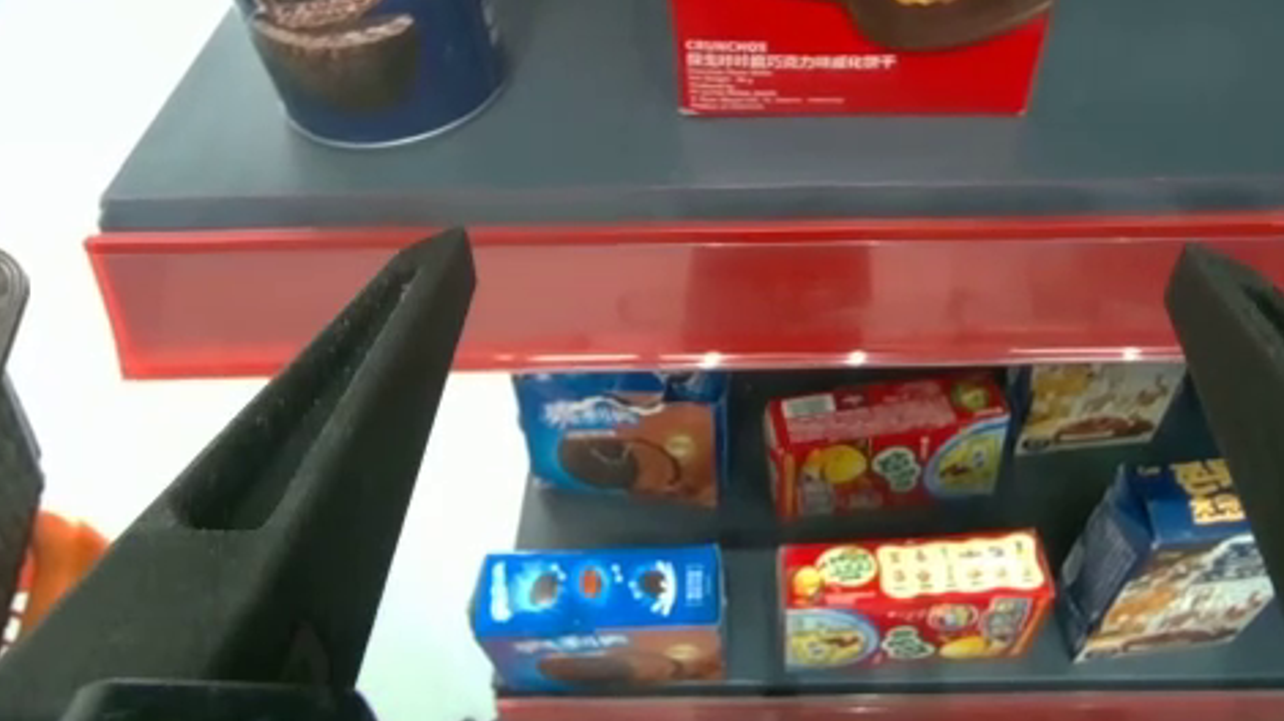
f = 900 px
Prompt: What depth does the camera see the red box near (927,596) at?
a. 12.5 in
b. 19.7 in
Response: b

